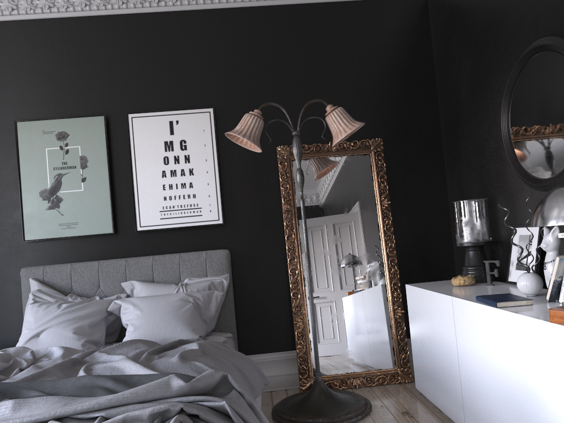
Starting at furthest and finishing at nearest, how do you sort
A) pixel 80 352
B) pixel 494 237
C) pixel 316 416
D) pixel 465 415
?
1. pixel 494 237
2. pixel 316 416
3. pixel 80 352
4. pixel 465 415

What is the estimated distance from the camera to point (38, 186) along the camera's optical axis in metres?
4.30

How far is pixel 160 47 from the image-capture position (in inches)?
176

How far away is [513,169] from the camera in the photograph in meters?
3.43

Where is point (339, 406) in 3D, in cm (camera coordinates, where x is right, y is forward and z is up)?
(42, 359, -136)

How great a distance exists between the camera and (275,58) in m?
4.54

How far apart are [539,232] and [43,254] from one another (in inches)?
156

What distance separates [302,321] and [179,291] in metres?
1.09

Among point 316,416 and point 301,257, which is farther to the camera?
point 301,257

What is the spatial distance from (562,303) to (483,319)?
24.2 inches

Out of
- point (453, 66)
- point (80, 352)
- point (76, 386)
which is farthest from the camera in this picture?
point (453, 66)

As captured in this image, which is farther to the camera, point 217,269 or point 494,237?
point 217,269

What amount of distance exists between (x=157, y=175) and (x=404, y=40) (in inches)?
104

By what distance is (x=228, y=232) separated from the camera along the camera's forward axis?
4.44 meters

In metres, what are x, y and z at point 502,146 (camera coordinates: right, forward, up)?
(1.60, 3.55, 0.55)

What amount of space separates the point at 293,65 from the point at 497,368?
3154 millimetres

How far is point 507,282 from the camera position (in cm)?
341

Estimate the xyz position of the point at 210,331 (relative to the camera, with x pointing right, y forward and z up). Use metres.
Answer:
(-0.59, 4.01, -0.90)

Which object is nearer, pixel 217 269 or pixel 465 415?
pixel 465 415

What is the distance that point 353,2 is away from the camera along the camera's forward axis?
4.61m

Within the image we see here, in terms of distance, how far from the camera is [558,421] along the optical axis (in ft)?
6.74

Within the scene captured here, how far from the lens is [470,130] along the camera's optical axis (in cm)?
402

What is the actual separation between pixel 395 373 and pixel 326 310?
81 cm
